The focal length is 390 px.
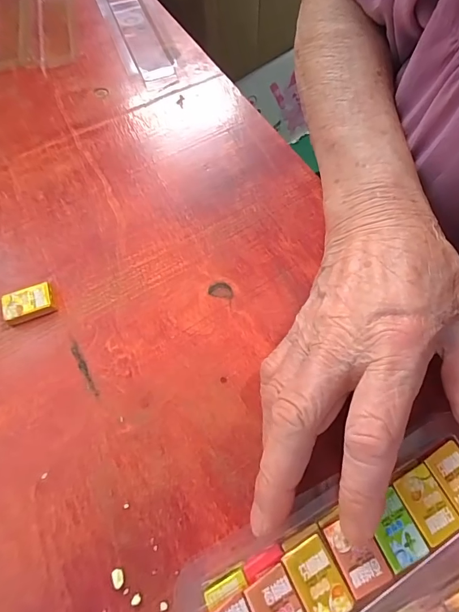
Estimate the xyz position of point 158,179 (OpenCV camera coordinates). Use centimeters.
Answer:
(-4.6, -8.8, 26.7)

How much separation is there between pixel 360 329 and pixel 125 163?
0.680 ft

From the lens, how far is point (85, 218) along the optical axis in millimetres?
261

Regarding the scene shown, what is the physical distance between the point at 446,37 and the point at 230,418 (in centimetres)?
22.5

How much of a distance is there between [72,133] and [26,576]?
0.264 meters

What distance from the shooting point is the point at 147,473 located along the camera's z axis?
198 mm

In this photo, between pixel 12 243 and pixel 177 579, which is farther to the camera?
pixel 12 243

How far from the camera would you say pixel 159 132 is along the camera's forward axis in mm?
284

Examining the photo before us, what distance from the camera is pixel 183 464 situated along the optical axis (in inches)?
7.76

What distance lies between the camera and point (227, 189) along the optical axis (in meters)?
0.260

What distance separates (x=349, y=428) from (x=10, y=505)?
0.159m

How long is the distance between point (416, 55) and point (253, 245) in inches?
5.69

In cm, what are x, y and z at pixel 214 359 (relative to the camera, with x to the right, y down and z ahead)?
(-0.6, 2.8, 21.5)

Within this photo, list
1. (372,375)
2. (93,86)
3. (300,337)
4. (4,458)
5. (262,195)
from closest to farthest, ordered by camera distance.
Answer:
(372,375) → (300,337) → (4,458) → (262,195) → (93,86)

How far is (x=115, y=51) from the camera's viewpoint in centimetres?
32.5

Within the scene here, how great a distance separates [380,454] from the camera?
13.4 centimetres

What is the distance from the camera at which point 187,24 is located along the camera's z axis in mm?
699

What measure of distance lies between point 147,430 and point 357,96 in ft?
0.725

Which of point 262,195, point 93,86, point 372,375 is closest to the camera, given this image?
point 372,375

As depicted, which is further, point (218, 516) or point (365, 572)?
point (218, 516)

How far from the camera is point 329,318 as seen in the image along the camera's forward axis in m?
0.162

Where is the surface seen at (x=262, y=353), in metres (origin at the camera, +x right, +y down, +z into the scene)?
(0.020, 0.025, 0.213)

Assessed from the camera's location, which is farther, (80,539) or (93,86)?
(93,86)
